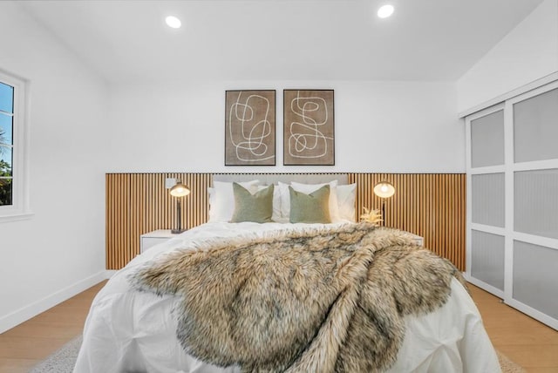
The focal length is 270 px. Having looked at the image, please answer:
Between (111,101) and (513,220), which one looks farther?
(111,101)

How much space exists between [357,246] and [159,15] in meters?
2.63

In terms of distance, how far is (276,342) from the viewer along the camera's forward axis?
3.58 feet

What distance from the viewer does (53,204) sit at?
102 inches

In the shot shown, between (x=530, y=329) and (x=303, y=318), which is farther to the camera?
(x=530, y=329)

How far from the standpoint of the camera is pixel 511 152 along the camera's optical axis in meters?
2.66

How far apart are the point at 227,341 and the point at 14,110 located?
2712 millimetres

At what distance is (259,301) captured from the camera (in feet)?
3.79

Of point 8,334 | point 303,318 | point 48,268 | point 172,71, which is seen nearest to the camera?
point 303,318

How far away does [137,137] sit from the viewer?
3439 mm

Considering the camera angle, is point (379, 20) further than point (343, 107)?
No

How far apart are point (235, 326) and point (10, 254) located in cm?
224

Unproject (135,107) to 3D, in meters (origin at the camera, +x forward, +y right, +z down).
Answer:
(3.44, -1.84, -1.01)

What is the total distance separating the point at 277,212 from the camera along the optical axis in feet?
9.62

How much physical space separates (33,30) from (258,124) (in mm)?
2251

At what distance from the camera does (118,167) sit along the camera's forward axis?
3.45 meters

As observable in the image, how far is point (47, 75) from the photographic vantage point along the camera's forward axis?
2525 mm

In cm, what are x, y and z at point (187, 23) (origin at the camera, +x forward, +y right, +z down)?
(255, -87, -155)

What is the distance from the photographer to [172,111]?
345 cm

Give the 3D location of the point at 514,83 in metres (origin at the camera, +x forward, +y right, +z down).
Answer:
(2.54, 2.24, -0.98)

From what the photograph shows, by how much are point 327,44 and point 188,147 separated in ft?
6.71

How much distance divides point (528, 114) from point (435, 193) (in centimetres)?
122

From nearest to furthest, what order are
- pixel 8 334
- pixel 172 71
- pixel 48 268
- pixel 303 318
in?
pixel 303 318, pixel 8 334, pixel 48 268, pixel 172 71
